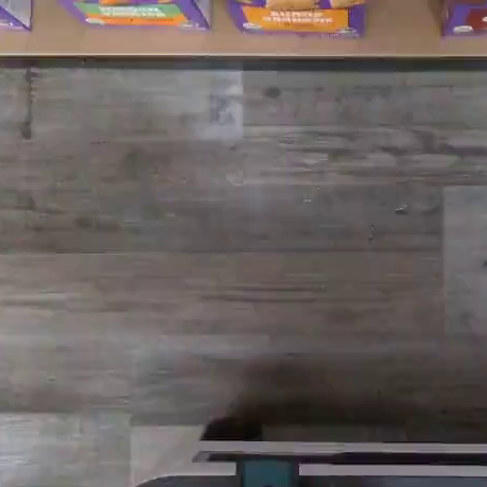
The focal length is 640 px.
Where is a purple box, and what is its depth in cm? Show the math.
Location: (335, 18)
Opposite edges: (232, 18), (364, 18)
Apparent span = 364 - 232 = 132 px
True span ~ 13.7 cm
Depth = focal length * true span / apparent span = 640 * 13.7 / 132 = 66.4 cm
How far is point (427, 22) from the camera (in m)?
0.718
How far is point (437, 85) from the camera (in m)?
0.786
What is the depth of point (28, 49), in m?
0.732
